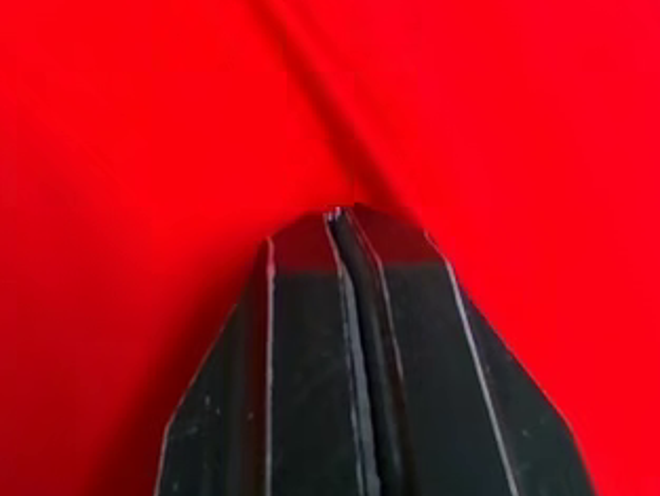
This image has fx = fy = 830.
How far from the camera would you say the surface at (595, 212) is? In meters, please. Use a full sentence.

The depth of the surface at (595, 212) is 0.112 m.

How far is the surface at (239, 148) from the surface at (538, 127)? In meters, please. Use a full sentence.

As the crow flies, the surface at (239, 148) to the surface at (538, 127) is 0.042 m.

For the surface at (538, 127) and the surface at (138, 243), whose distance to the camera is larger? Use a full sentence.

Ranking the surface at (538, 127) and the surface at (138, 243) by depth, the farther comes out as the surface at (538, 127).

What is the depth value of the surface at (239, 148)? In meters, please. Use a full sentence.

Along the camera's viewing axis, the surface at (239, 148) is 0.100 m out.

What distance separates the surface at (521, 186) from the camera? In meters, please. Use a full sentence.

The camera sees the surface at (521, 186) at a depth of 0.109 m.

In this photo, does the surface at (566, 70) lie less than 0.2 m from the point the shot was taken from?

Yes

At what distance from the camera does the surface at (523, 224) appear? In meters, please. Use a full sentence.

By my estimate, the surface at (523, 224) is 0.108 m from the camera.

